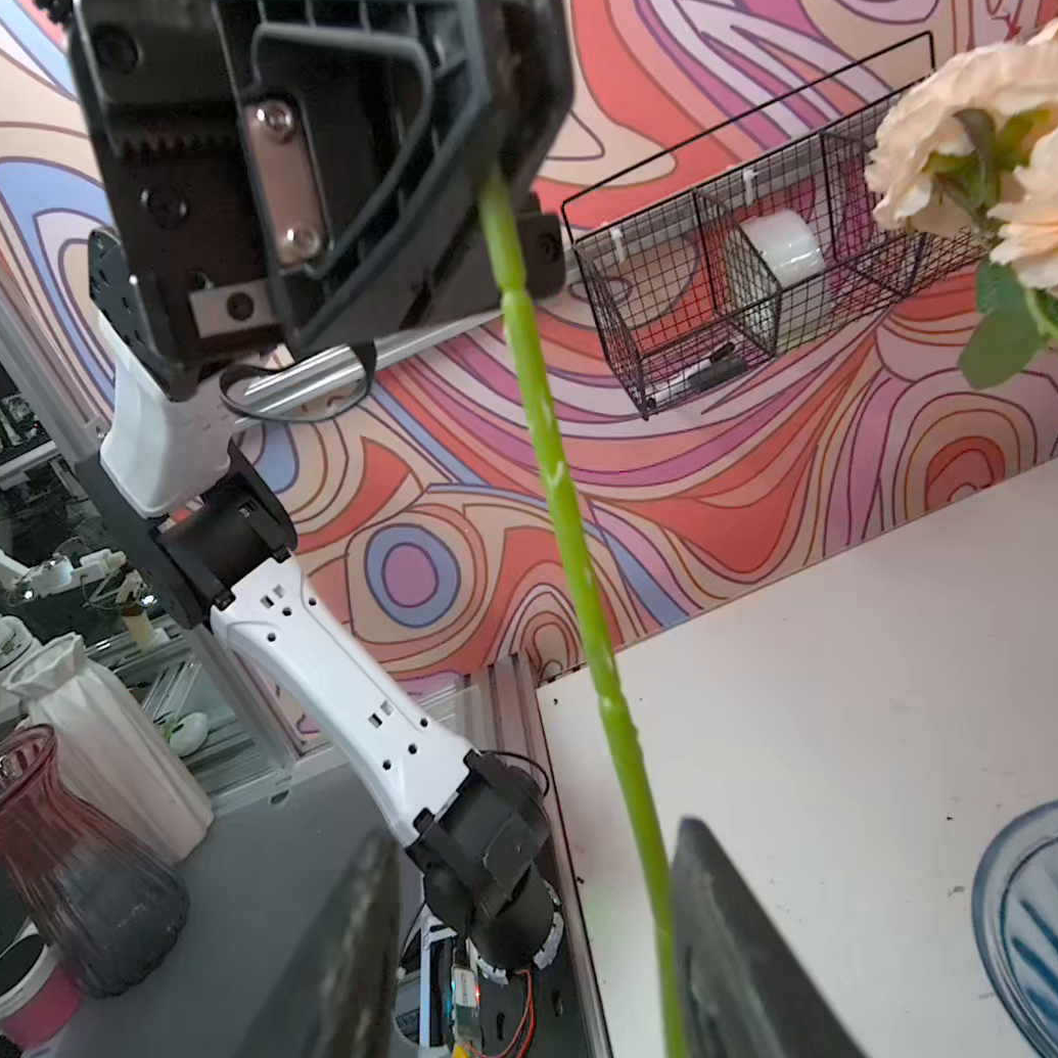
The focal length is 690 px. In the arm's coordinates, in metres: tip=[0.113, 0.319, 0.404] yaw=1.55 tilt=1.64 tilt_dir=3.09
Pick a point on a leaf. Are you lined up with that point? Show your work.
Leaf: pixel (1008, 338)
Spot straight below the gripper: below the picture
Offset right in the picture ≈ 0.192 m
Offset up in the picture ≈ 0.195 m
Picture right, in the arm's axes = (cos(yaw), sin(yaw)) = (cos(1.55), sin(1.55)) = (0.021, 1.000)
Picture up, in the arm's axes = (-sin(yaw), cos(yaw)) = (-1.000, 0.021)
Move = offset right × picture right + offset up × picture up = 0.192 × (0.021, 1.000) + 0.195 × (-1.000, 0.021) = (-0.191, 0.196) m
New position = tip + move = (0.113, 0.319) + (-0.191, 0.196) = (-0.078, 0.515) m
Distance to move = √((-0.191)² + 0.196²) = 0.274 m
Lined up (within 0.02 m)? 0.274 ≥ 0.02, so no
